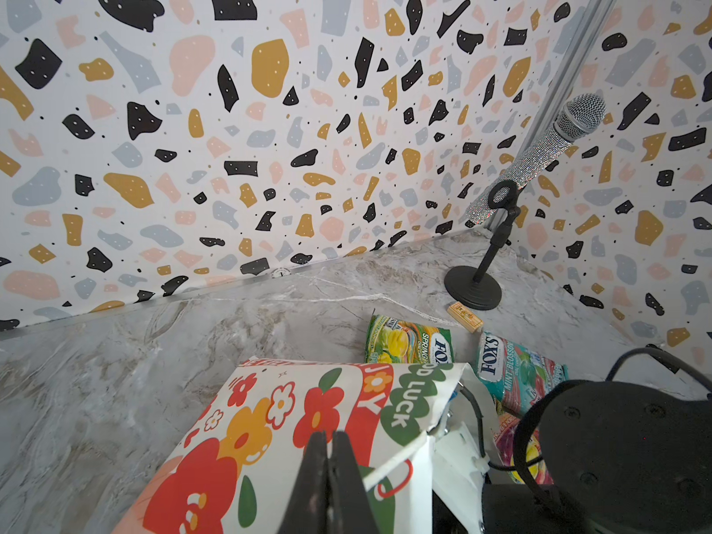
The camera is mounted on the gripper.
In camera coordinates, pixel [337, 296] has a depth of 575mm.
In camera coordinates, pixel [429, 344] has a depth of 491mm.
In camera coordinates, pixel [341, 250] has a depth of 688mm.
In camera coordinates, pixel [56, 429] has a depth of 332mm.
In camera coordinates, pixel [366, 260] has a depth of 670mm.
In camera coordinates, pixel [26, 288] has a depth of 408mm.
